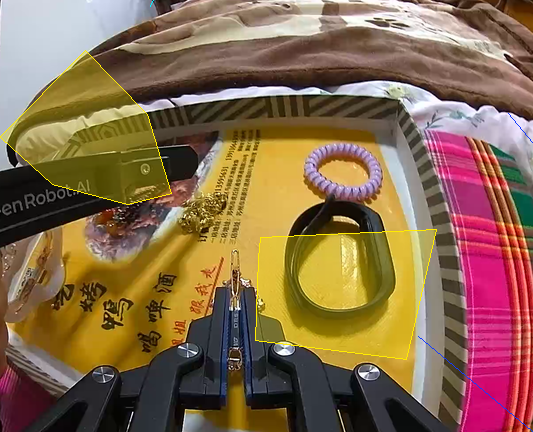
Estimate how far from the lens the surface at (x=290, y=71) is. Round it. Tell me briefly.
Looks like 39 centimeters.
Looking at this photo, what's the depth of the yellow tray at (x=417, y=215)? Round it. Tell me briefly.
Depth: 15 centimeters.
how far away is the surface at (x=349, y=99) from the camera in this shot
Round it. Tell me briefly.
Somewhere near 19 centimeters.
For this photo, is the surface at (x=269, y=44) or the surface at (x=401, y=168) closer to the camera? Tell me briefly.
Looks like the surface at (x=401, y=168).
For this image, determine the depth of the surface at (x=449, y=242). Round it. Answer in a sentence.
It's 11 centimeters away.
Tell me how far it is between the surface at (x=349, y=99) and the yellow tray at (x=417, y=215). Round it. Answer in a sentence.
It's about 10 centimeters.
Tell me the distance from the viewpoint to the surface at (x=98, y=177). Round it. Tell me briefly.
Maybe 7 centimeters.
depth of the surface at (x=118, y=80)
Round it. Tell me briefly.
48 centimeters from the camera.
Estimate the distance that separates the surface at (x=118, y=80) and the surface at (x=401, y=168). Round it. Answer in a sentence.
I get 58 centimeters.
